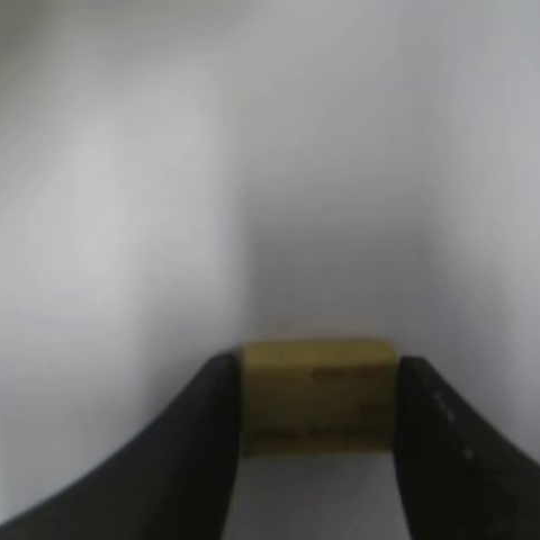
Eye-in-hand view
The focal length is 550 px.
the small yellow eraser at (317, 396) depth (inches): 4.4
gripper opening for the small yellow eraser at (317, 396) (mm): 31
